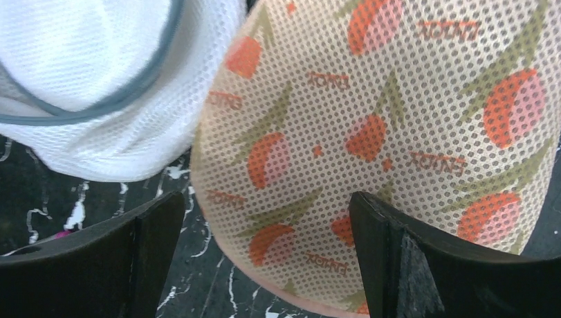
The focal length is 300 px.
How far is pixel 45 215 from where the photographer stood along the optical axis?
0.812 feet

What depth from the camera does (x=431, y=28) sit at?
12.0cm

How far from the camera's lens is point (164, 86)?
0.168 m

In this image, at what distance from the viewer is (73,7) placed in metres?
0.190

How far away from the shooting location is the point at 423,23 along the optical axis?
0.121 m

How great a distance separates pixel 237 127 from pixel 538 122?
0.426 ft

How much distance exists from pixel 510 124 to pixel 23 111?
242 mm

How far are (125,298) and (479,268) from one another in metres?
0.094

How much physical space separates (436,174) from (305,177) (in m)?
0.061

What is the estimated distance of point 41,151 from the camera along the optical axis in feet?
0.575

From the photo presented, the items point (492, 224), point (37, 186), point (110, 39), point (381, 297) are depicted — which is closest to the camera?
point (381, 297)

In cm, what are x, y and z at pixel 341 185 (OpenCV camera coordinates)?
(3.0, 1.3, 15.0)

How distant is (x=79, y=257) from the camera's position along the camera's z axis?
0.227 feet

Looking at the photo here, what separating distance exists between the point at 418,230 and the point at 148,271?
0.302 feet

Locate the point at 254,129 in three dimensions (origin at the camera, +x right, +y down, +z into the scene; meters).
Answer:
(-0.013, -0.015, 0.157)

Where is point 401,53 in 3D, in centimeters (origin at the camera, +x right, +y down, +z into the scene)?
(5.2, -4.5, 12.8)

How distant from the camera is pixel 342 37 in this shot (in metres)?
0.139

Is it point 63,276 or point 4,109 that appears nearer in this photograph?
point 63,276

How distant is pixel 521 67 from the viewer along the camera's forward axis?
4.45 inches

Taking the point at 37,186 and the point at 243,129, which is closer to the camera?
the point at 243,129

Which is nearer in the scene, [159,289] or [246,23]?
[159,289]

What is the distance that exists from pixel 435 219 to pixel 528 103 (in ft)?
0.191

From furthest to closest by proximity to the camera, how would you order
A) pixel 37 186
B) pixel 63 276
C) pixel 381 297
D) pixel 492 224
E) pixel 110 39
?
pixel 37 186 > pixel 110 39 > pixel 492 224 > pixel 381 297 > pixel 63 276
